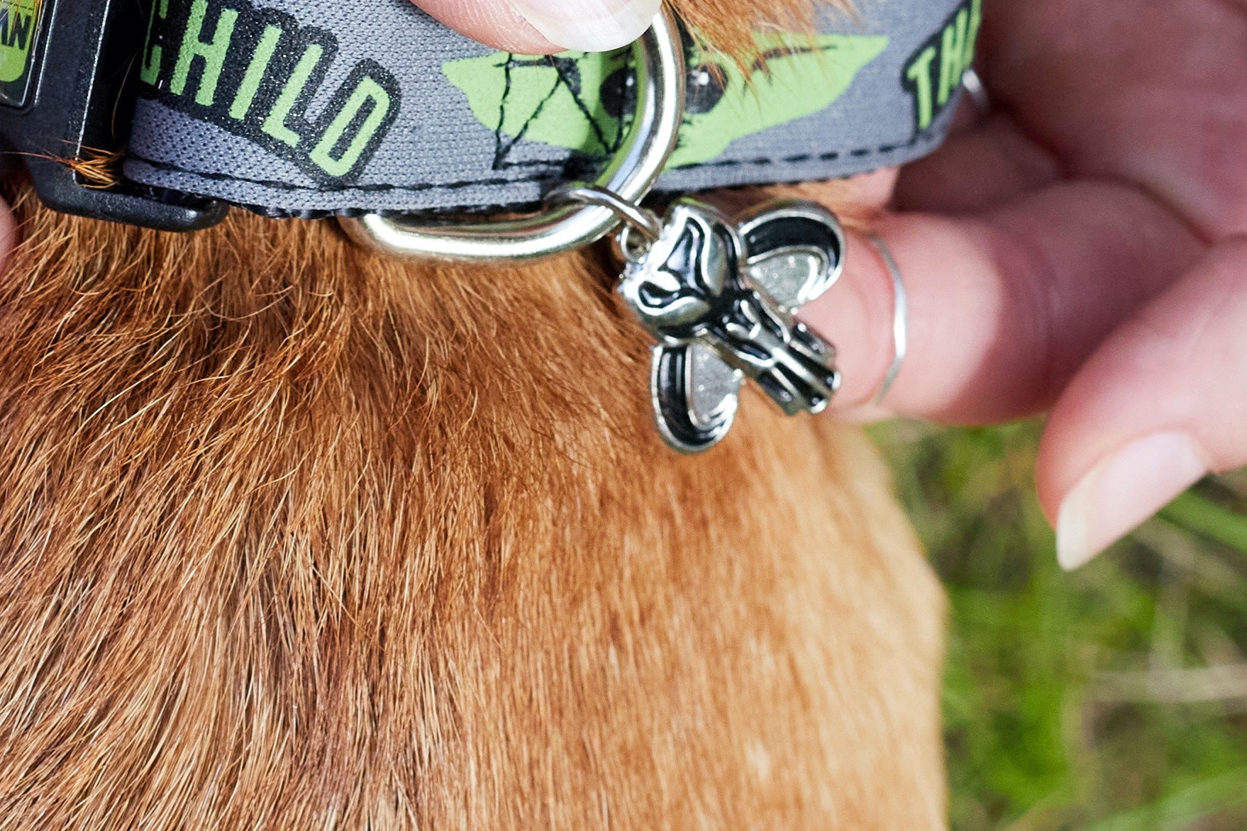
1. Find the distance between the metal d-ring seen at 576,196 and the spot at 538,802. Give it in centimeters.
approximately 4.8 centimeters
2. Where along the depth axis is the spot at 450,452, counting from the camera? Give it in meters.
approximately 0.228 meters
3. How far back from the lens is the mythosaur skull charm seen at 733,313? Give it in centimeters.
approximately 23.5 centimeters
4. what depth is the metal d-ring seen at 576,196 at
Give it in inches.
approximately 8.9 inches
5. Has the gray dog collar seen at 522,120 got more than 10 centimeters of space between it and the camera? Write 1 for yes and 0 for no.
1
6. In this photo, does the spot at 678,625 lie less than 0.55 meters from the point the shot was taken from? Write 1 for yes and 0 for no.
1
